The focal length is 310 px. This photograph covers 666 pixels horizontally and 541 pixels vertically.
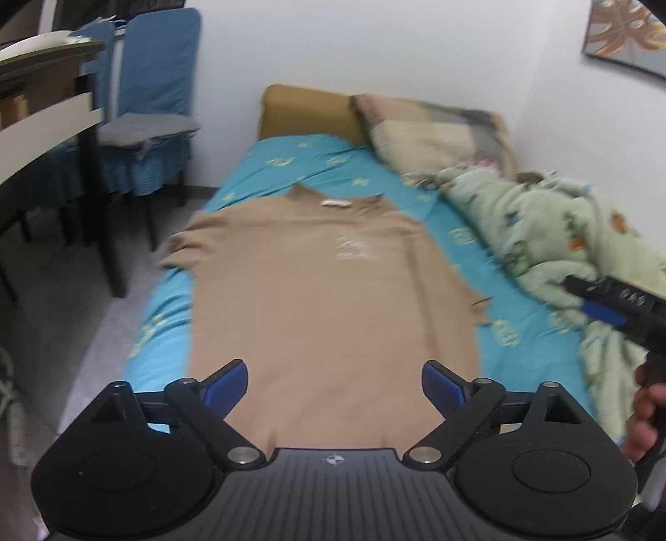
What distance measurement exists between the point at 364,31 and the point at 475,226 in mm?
897

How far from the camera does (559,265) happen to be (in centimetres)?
54.1

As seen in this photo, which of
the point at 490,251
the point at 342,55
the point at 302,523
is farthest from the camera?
the point at 342,55

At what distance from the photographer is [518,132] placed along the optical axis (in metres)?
1.15

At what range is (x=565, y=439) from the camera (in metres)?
0.05

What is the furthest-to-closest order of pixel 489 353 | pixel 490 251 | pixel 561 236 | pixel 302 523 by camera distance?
pixel 490 251 > pixel 561 236 > pixel 489 353 > pixel 302 523

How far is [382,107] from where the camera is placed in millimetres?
937

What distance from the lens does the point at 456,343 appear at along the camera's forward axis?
418 mm

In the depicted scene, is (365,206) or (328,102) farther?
(328,102)

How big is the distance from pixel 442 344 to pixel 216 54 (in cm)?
131.8

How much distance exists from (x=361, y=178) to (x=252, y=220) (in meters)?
0.42

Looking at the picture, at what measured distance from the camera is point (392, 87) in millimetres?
1059

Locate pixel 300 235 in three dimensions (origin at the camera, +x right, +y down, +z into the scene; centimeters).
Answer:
(-6.0, -9.3, 52.3)

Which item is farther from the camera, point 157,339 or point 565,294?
point 565,294

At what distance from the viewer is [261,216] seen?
53.4cm

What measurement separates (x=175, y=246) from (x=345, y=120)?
81.1 cm

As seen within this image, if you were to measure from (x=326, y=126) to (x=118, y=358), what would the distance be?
103.4 centimetres

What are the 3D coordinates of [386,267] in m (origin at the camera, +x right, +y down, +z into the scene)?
(0.083, -0.037, 0.508)

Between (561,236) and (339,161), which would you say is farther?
(339,161)

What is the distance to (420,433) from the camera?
0.31 m

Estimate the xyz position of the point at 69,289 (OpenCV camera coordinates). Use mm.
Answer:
(-946, -3, 795)

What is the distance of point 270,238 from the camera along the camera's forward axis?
1.657ft

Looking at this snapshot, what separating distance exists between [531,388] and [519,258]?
29.8 cm
